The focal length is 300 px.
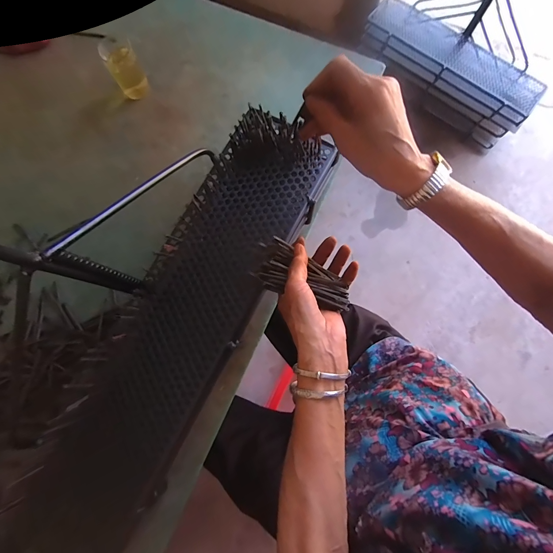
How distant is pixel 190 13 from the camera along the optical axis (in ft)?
1.751

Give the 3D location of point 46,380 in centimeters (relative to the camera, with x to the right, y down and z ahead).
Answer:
(-33.2, 15.0, 42.6)

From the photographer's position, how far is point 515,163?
4.032 ft

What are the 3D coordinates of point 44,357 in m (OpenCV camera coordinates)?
(-0.339, 0.118, 0.432)

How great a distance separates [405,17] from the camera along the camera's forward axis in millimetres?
1055

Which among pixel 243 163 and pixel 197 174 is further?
pixel 197 174

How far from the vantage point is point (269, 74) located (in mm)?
542

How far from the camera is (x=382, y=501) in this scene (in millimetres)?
286

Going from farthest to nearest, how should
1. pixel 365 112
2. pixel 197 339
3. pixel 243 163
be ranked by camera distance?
pixel 243 163
pixel 197 339
pixel 365 112

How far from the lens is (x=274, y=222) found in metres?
0.396

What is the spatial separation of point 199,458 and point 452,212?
0.446m

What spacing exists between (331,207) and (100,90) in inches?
29.18

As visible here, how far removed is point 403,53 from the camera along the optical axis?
1029 millimetres

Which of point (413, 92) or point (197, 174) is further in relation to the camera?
point (413, 92)

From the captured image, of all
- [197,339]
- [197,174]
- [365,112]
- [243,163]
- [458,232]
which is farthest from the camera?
[197,174]

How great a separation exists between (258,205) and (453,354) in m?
0.998

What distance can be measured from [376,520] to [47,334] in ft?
1.621

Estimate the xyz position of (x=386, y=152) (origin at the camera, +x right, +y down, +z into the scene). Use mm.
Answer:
(101, -113, 270)

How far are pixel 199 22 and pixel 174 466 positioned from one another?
2.406ft

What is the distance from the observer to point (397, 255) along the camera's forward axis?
3.627 feet

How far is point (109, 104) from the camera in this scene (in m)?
0.526

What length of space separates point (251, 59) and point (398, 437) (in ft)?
2.130
